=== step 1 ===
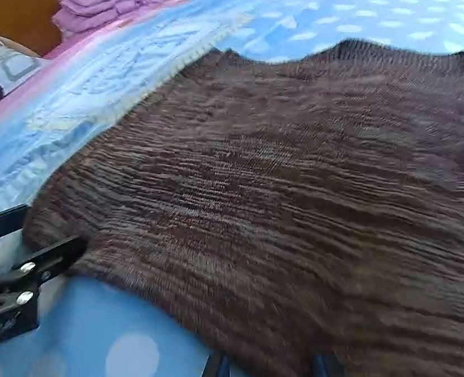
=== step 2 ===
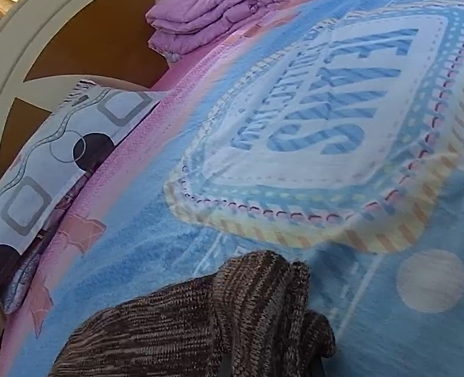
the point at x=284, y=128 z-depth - 279 mm
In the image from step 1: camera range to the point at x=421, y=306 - 111 mm
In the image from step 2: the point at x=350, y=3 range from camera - 425 mm
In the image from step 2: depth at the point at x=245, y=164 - 278 mm
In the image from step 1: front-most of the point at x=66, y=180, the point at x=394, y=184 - The point at x=394, y=184
